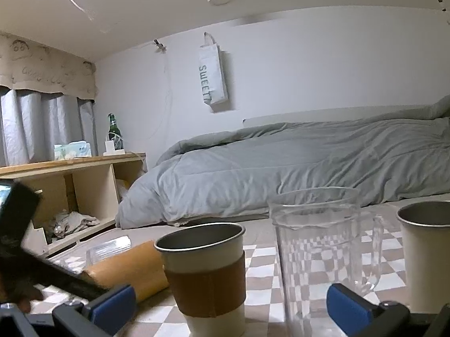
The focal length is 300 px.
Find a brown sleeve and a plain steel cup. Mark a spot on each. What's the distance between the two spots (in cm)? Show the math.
Brown sleeve: pixel (207, 283), depth: about 23.8 cm
Plain steel cup: pixel (442, 255), depth: about 17.6 cm
Gap across the image: about 17.6 cm
Depth gap = 23.8 - 17.6 = 6.2 cm
Total distance = sqrt(gap across the image^2 + depth gap^2) = sqrt(17.6^2 + 6.2^2) = 18.7 cm
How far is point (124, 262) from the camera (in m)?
0.350
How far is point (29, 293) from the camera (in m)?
0.199
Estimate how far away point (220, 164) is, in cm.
118.7
